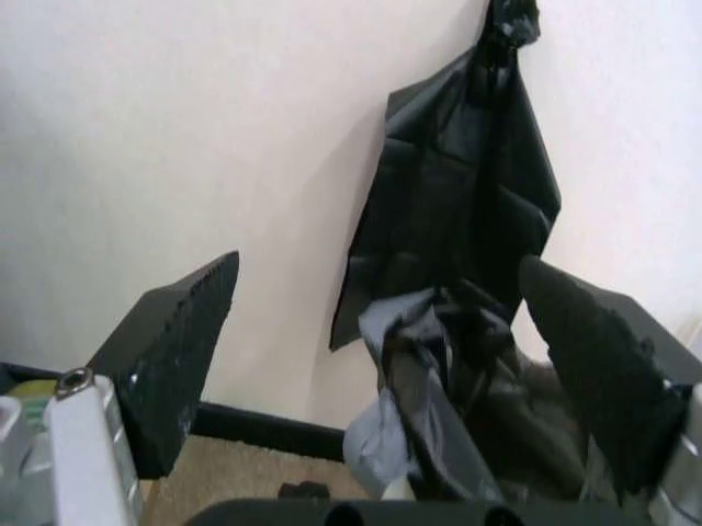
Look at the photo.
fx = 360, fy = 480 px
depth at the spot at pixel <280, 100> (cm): 45.8
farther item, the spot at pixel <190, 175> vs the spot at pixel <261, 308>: spot at pixel <261, 308>
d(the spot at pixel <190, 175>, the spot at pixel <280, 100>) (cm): 14.1
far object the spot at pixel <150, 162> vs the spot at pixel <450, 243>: spot at pixel <450, 243>
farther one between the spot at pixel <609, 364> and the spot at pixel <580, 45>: spot at pixel <580, 45>
